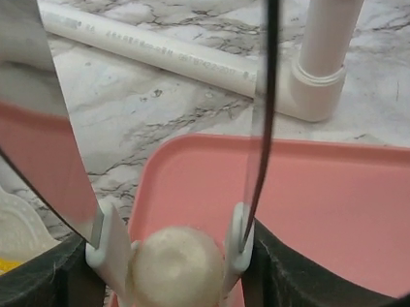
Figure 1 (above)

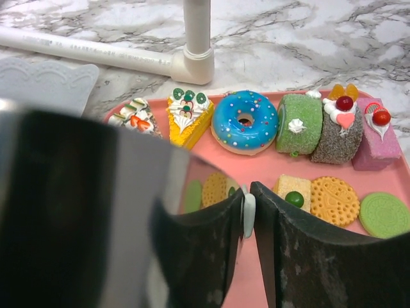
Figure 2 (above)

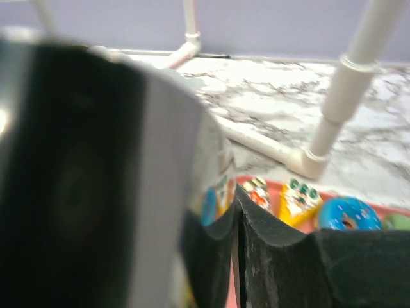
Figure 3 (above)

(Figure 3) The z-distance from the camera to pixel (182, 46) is fifty-eight centimetres.
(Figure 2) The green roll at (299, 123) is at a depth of twenty-two centimetres.
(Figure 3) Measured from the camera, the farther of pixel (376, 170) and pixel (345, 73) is pixel (376, 170).
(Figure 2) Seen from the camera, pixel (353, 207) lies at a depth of twenty-two centimetres.
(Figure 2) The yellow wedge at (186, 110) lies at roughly twenty-four centimetres from the camera.
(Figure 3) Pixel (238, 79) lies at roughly fifty-two centimetres from the camera.
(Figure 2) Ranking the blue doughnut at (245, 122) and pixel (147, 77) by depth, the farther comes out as pixel (147, 77).
